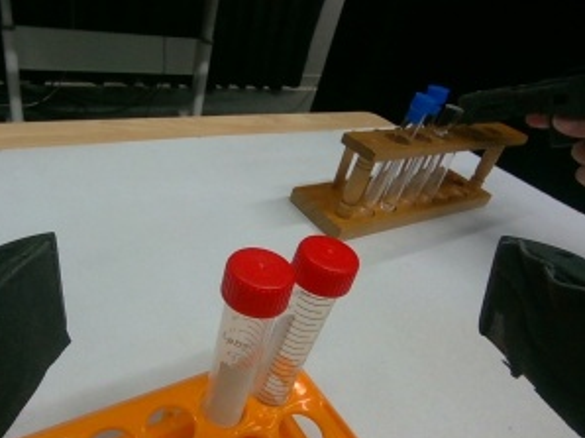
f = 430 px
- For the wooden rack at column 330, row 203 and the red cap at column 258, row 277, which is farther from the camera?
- the wooden rack
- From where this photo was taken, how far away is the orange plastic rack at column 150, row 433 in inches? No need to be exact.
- 6 in
